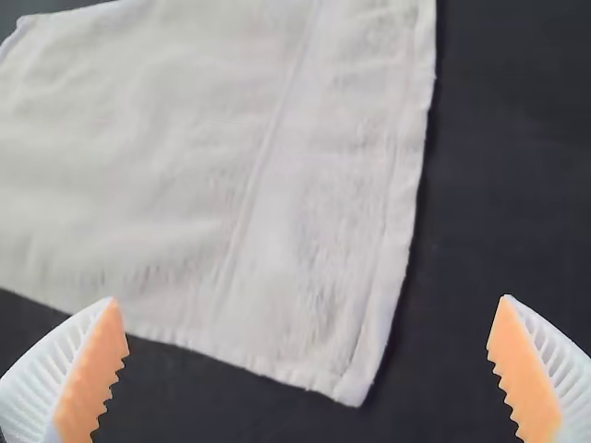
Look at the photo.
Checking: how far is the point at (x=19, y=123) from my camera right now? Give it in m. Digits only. 0.357
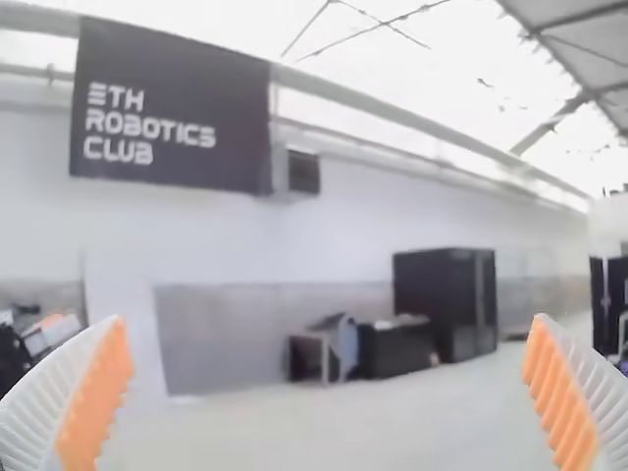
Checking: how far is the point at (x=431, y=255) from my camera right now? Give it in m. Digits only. 6.347
